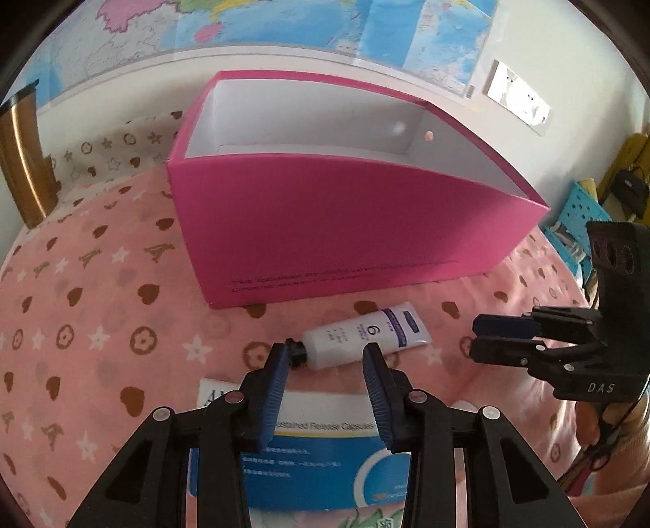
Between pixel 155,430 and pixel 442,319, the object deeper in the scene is pixel 442,319.
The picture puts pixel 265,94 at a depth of 0.226 m.
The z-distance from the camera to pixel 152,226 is 0.183 m.
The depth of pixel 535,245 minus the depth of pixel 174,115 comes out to 0.097 m.
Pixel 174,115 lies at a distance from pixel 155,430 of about 0.348 m.
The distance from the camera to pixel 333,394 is 0.138 m.
